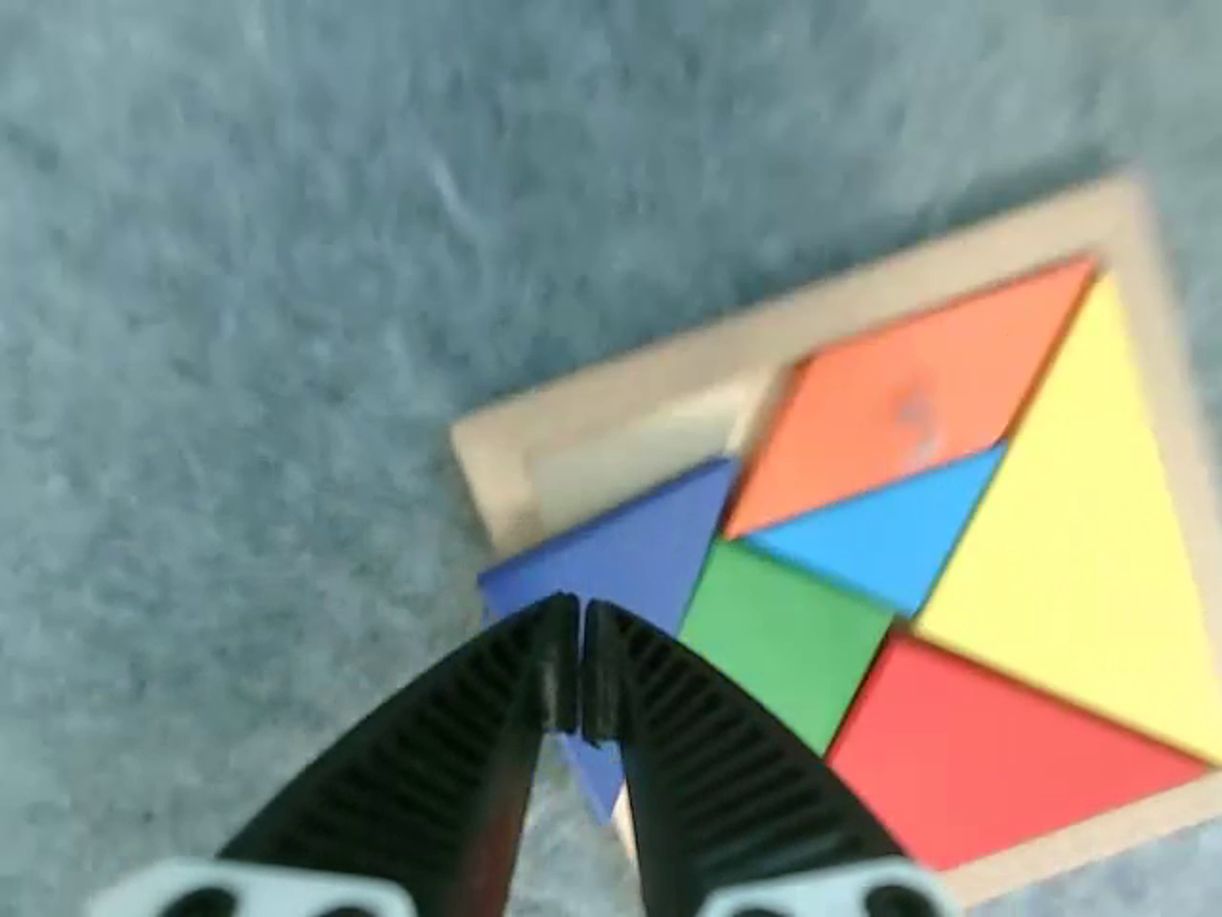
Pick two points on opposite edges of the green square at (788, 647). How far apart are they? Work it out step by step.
Real size ≈ 3.3 cm
Endpoints: (692, 599), (857, 682)
Apparent size = sqrt((857 - 692)^2 + (682 - 599)^2) = 185 px
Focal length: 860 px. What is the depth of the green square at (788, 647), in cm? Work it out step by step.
Distance = focal length * real size / apparent size = 860 * 3.3 / 185 = 15.3 cm
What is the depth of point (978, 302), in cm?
14.3
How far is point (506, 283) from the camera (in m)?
0.146
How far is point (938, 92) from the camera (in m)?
0.146
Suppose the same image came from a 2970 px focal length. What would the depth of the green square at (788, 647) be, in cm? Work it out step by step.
Distance = focal length * real size / apparent size = 2970 * 3.3 / 185 = 53.0 cm
